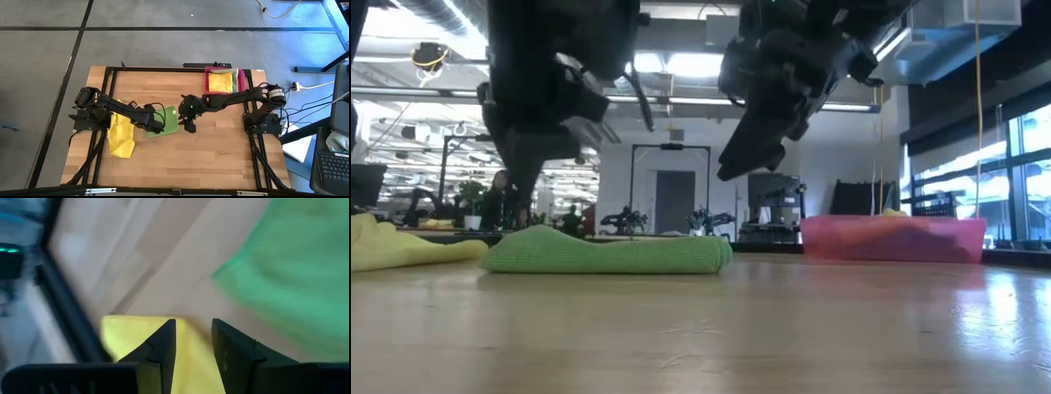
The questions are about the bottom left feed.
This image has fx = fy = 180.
Only counting the approach direction, the crumpled yellow towel seen at (x=136, y=334) is forward of the fingertip plane by 4.5 inches.
To point right at the crumpled yellow towel seen at (x=136, y=334), I need to shift 2.5 inches to the left and 2.9 inches down.
